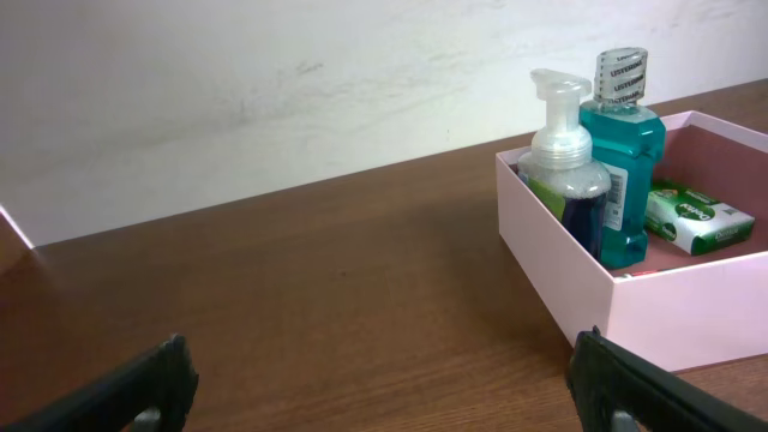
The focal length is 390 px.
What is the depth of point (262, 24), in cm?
52.2
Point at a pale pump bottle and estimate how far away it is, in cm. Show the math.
Location: (567, 179)
Endpoints: (521, 156), (605, 169)
Apparent size = sqrt((605 - 521)**2 + (169 - 156)**2) = 85 px
True size ~ 6.2 cm
Depth = focal length * true size / apparent size = 390 * 6.2 / 85 = 28.4 cm
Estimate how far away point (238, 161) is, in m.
0.610
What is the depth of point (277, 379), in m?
0.310
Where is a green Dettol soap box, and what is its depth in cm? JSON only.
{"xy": [694, 221], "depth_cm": 32.7}
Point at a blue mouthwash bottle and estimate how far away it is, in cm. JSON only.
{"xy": [625, 126], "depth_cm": 27.7}
